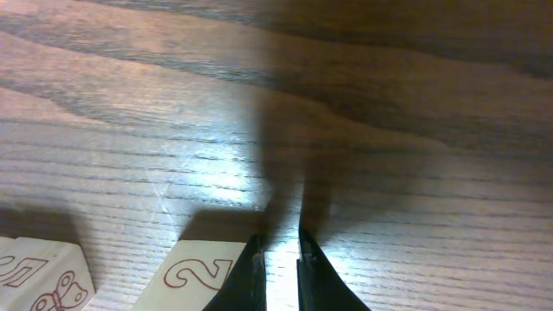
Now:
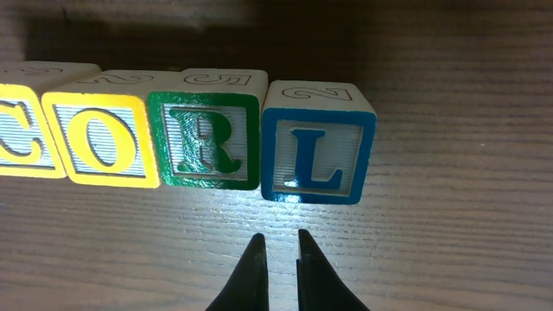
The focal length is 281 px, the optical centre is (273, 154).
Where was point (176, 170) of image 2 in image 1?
out of view
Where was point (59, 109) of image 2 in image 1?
out of view
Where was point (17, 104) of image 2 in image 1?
out of view
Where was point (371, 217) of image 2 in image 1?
out of view
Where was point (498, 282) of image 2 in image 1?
out of view
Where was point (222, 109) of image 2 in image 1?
out of view
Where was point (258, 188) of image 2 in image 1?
out of view
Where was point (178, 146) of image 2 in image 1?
out of view
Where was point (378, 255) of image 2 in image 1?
out of view
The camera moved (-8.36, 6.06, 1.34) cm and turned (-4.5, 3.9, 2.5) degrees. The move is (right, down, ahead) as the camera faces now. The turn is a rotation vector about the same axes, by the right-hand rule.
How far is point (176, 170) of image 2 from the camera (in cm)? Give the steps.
Same point in image 1: out of view, so can't triangulate
Depth by eye ≈ 8.2 cm
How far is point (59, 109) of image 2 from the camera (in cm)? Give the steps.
Same point in image 1: out of view, so can't triangulate
Depth by eye ≈ 7.6 cm
